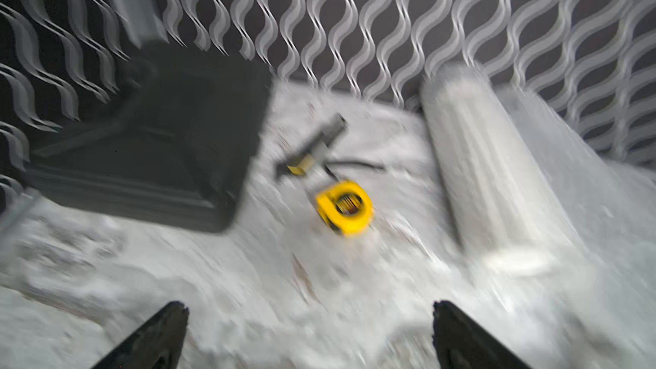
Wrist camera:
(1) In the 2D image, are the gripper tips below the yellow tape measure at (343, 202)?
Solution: yes
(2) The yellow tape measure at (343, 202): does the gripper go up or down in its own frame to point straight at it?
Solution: down
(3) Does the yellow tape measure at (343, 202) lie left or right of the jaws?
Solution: right
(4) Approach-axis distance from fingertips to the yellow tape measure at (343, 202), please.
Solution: around 19.3 centimetres
